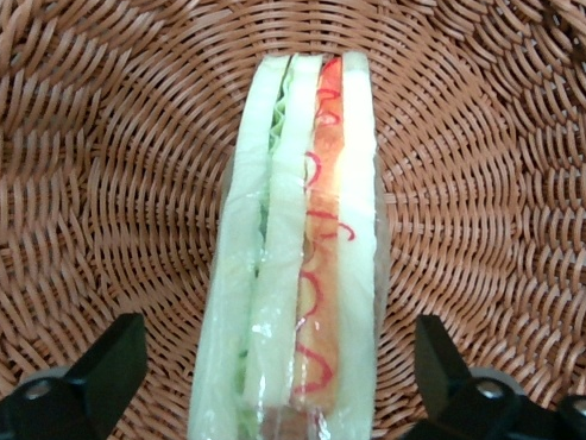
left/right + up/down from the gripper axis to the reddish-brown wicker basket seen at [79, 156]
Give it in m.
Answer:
left: 0.102 m, then up: 0.051 m
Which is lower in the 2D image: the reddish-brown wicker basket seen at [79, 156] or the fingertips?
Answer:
the fingertips
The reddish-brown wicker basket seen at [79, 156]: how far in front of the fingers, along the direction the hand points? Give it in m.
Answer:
0.066 m
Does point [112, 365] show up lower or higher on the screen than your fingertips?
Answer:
lower
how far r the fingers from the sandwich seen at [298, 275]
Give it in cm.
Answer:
3.6 cm
